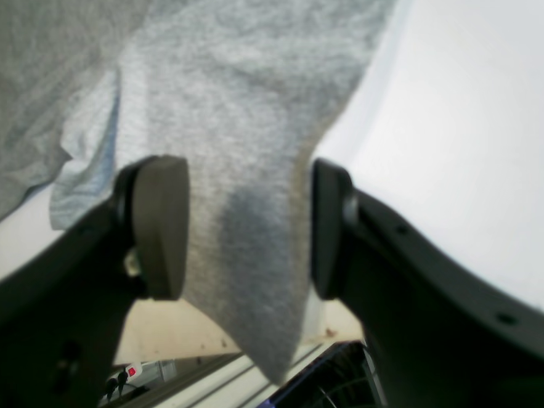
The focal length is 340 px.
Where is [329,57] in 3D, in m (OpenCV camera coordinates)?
(0.022, -0.057, 0.131)

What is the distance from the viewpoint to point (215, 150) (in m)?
0.15

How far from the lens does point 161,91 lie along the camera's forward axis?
0.570 feet

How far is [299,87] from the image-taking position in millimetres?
137

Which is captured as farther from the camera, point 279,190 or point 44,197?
point 44,197

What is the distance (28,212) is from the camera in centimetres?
26.6

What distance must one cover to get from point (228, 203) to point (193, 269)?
38 millimetres

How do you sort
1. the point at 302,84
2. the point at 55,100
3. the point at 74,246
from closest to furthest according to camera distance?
the point at 74,246 → the point at 302,84 → the point at 55,100

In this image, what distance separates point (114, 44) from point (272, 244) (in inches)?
6.28

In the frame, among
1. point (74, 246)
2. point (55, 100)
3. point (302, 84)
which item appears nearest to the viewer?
point (74, 246)

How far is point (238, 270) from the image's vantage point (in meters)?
0.15

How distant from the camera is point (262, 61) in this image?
143 mm

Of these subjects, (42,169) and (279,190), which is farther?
(42,169)

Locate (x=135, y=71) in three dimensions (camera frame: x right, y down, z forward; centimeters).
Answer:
(-7.6, -7.4, 18.2)

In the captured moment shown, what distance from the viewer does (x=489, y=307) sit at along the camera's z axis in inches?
2.19

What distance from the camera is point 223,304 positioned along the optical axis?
0.498 feet

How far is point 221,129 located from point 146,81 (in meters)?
0.06

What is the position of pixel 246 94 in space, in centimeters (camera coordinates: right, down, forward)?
(-1.2, -4.9, 14.9)

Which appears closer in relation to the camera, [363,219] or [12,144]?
[363,219]

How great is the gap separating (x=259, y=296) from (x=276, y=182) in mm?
49

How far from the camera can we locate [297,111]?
0.14 metres

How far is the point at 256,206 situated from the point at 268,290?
35 millimetres

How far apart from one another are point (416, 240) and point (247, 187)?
3.36 inches
